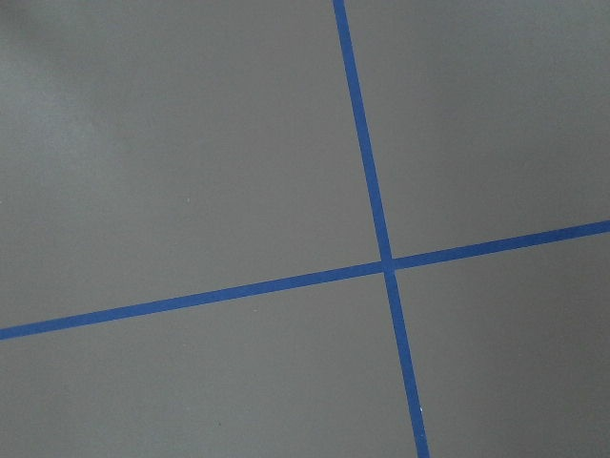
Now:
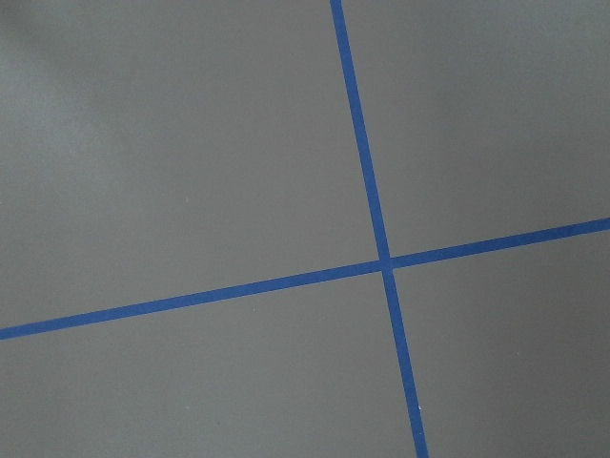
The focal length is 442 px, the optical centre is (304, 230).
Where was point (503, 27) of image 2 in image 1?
[506, 27]
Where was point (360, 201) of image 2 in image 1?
[362, 202]
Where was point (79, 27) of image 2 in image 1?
[80, 26]
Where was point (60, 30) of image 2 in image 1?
[61, 28]
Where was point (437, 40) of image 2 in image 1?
[440, 40]
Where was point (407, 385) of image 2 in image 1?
[408, 386]
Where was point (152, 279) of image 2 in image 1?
[153, 279]
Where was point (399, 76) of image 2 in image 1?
[402, 77]
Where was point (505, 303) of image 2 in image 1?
[507, 305]
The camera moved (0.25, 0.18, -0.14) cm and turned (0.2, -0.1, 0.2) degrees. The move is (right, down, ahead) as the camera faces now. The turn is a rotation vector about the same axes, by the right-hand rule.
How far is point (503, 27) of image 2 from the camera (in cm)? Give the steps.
Same point in image 1: (506, 27)
Lens distortion: small
With the camera's turn undone = (506, 27) rotated by (-0.2, 0.1, -0.2) degrees = (506, 28)
Parallax in x = 506 - 503 = 3 px, too small to triangulate
Depth ≈ 40.2 cm
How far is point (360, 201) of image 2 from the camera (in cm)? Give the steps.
Same point in image 1: (362, 202)
Lens distortion: small
With the camera's turn undone = (362, 202) rotated by (-0.2, 0.1, -0.2) degrees = (363, 203)
Parallax in x = 363 - 360 = 3 px, too small to triangulate
Depth ≈ 40.4 cm
